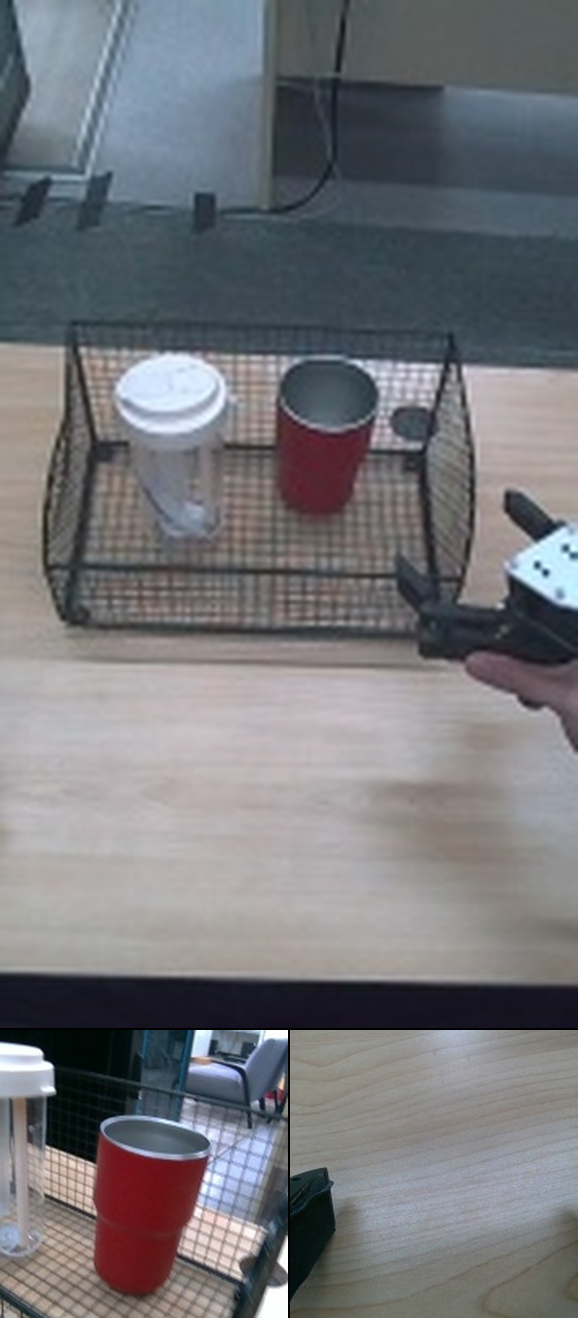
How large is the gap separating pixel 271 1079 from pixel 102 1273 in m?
3.496

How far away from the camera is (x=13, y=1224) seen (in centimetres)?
29.2

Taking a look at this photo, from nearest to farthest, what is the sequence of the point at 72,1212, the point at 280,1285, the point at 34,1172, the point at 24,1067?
the point at 24,1067, the point at 34,1172, the point at 280,1285, the point at 72,1212

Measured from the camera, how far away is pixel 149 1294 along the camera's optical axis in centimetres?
30.8

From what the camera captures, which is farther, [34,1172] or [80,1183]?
[80,1183]

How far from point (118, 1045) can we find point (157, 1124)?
117.8cm

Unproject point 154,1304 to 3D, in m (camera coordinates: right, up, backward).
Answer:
(0.009, -0.112, -0.298)

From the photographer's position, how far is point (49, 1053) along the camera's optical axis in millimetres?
1456

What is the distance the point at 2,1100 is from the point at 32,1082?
0.082 ft

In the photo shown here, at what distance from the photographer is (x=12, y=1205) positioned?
0.932 feet

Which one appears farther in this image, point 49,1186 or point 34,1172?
point 49,1186

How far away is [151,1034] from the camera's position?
5.247 feet

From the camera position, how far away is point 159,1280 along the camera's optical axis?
0.289 metres

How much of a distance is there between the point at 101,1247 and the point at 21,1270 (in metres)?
0.083

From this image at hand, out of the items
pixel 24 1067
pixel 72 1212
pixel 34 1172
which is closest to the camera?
pixel 24 1067

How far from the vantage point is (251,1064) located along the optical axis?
323.1 cm

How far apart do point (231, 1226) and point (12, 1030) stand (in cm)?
131.3

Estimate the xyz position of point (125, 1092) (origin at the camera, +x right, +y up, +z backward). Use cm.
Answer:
(-8.1, 34.5, -150.5)

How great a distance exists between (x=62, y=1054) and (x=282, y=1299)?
53.75 inches

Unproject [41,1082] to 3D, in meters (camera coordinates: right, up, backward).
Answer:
(-0.075, 0.067, -0.256)

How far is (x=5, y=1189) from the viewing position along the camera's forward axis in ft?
0.905

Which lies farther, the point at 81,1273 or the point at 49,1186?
the point at 49,1186

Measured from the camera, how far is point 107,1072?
1385mm
